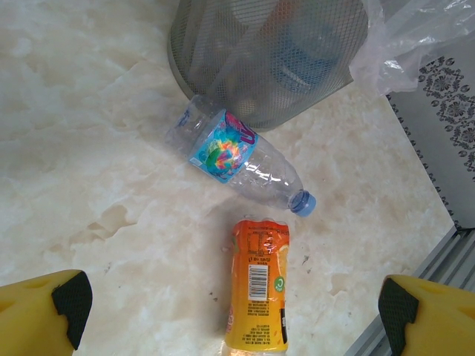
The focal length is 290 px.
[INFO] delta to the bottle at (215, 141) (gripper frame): Left: 2 cm, down: 2 cm, forward: 22 cm
